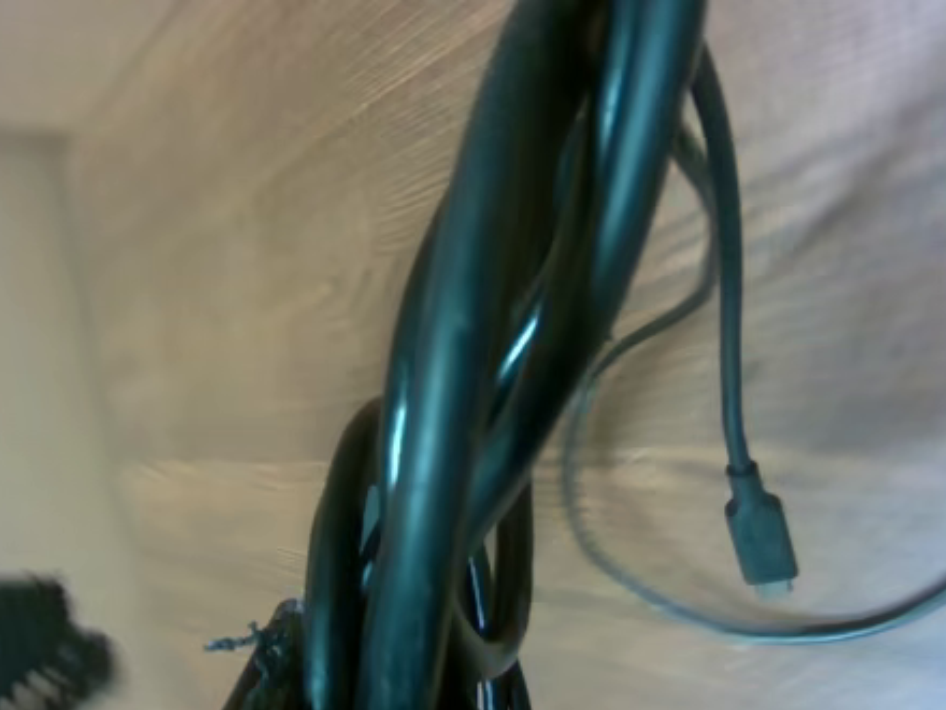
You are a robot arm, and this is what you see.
How long does the black plug seen at column 755, row 517 measure from end to end? I need it in metres.

0.052

